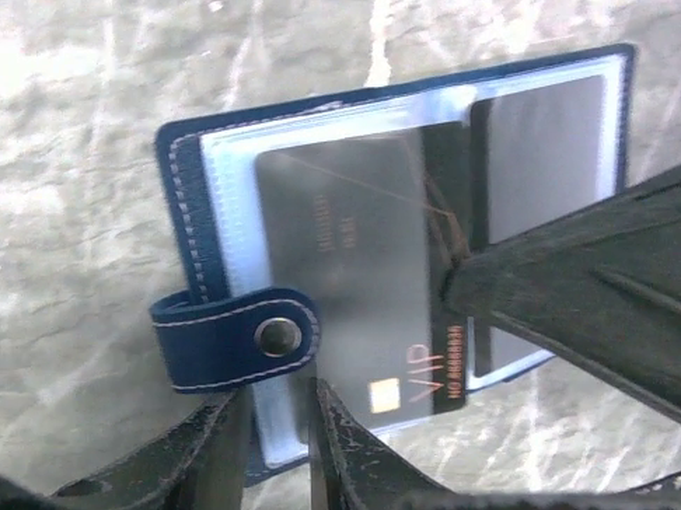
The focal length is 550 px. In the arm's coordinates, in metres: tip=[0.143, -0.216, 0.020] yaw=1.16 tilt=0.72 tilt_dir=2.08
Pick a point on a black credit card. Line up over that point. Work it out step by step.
Black credit card: at (366, 216)
Spot straight below the gripper: (291, 385)
Offset right in the image ≈ 0.019 m
Offset up in the image ≈ 0.046 m
Image right, in the arm's axes = (cos(yaw), sin(yaw)) = (cos(1.16), sin(1.16)) = (0.399, 0.917)
Image up, in the arm's axes = (-sin(yaw), cos(yaw)) = (-0.917, 0.399)
Move = offset right · image right + offset up · image up = 0.019 · (0.399, 0.917) + 0.046 · (-0.917, 0.399) = (-0.035, 0.036) m
Target = tip + move = (0.143, -0.216) + (-0.035, 0.036) = (0.108, -0.180) m
Distance to move = √((-0.035)² + 0.036²) = 0.050 m
Lined up before moving (within 0.02 m)? 0.050 ≥ 0.02, so no
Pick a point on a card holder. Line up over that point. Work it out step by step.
Card holder: at (208, 154)
Spot straight below the gripper: (291, 385)
Offset right in the image ≈ -0.020 m
Offset up in the image ≈ 0.062 m
Image right, in the arm's axes = (cos(yaw), sin(yaw)) = (cos(1.16), sin(1.16)) = (0.399, 0.917)
Image up, in the arm's axes = (-sin(yaw), cos(yaw)) = (-0.917, 0.399)
Move = offset right · image right + offset up · image up = -0.020 · (0.399, 0.917) + 0.062 · (-0.917, 0.399) = (-0.065, 0.006) m
Target = tip + move = (0.143, -0.216) + (-0.065, 0.006) = (0.078, -0.210) m
Distance to move = √((-0.065)² + 0.006²) = 0.065 m
Lined up before moving (within 0.02 m)? 0.065 ≥ 0.02, so no
